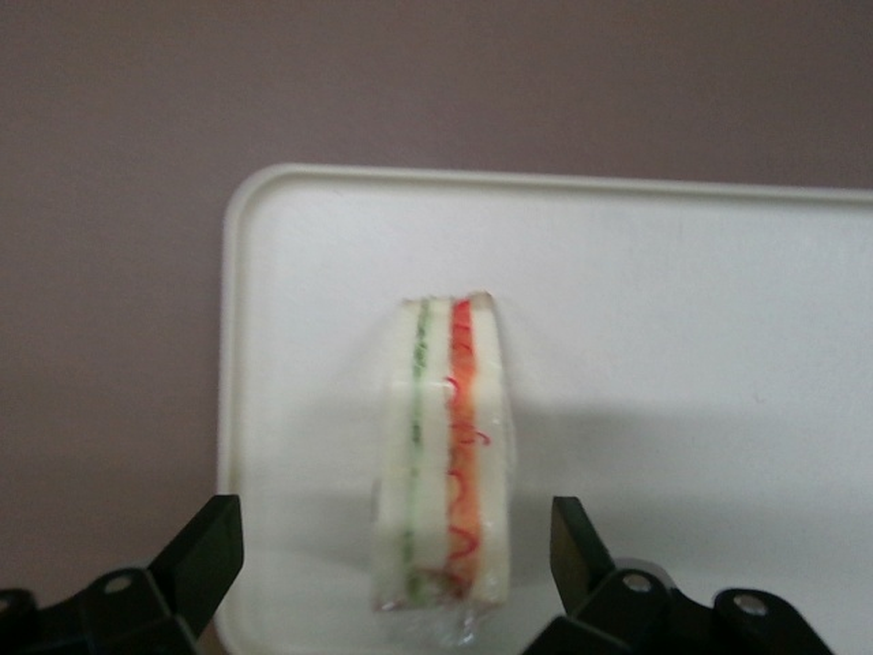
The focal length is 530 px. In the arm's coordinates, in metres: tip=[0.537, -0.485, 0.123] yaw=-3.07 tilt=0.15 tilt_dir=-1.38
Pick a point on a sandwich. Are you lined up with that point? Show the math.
Sandwich: pixel (445, 450)
Spot straight below the gripper: (407, 478)
Error right in the picture ≈ 0.014 m
Error up in the picture ≈ 0.008 m
Picture right, in the arm's axes = (cos(yaw), sin(yaw)) = (cos(-3.07), sin(-3.07)) = (-0.997, -0.072)
Picture up, in the arm's axes = (-sin(yaw), cos(yaw)) = (0.072, -0.997)
Move = error right * picture right + error up * picture up = 0.014 * (-0.997, -0.072) + 0.008 * (0.072, -0.997) = (-0.013, -0.009) m
Goal = tip + move = (0.537, -0.485) + (-0.013, -0.009) = (0.524, -0.494) m
Distance to move = sqrt((-0.013)^2 + (-0.009)^2) = 0.016 m
Lined up (within 0.02 m)? 0.016 < 0.02, so yes
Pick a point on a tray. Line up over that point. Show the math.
Tray: pixel (682, 299)
Spot straight below the gripper: (407, 478)
Error right in the picture ≈ 0.136 m
Error up in the picture ≈ 0.066 m
Picture right, in the arm's axes = (cos(yaw), sin(yaw)) = (cos(-3.07), sin(-3.07)) = (-0.997, -0.072)
Picture up, in the arm's axes = (-sin(yaw), cos(yaw)) = (0.072, -0.997)
Move = error right * picture right + error up * picture up = 0.136 * (-0.997, -0.072) + 0.066 * (0.072, -0.997) = (-0.131, -0.076) m
Goal = tip + move = (0.537, -0.485) + (-0.131, -0.076) = (0.406, -0.561) m
Distance to move = sqrt((-0.131)^2 + (-0.076)^2) = 0.151 m
Lined up to begin with (within 0.02 m)? 0.151 >= 0.02, so no
